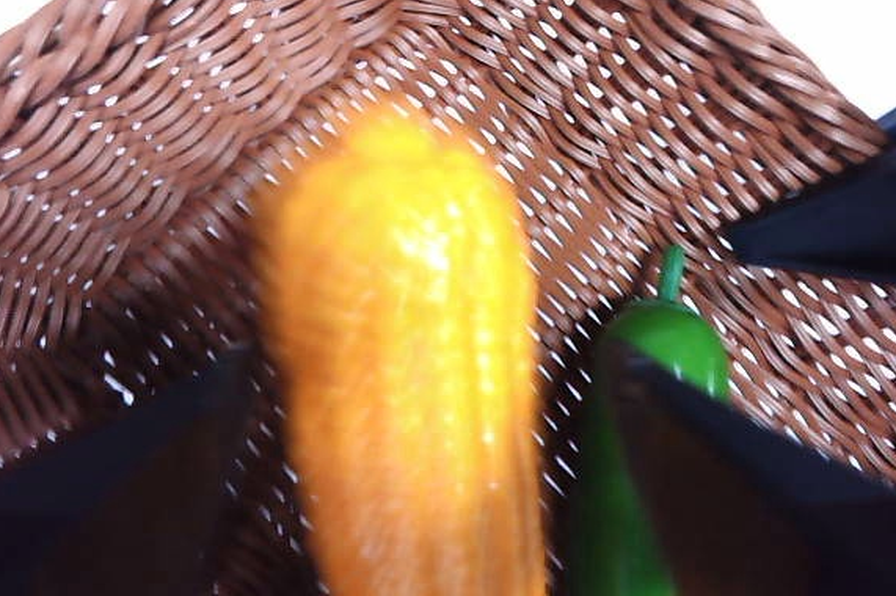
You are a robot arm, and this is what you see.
Getting the TCP in line with the orange corn near 393,265 takes 0.8 centimeters left and 0.8 centimeters up.
Measured from the camera, the orange corn near 393,265 is 15.6 centimeters away.
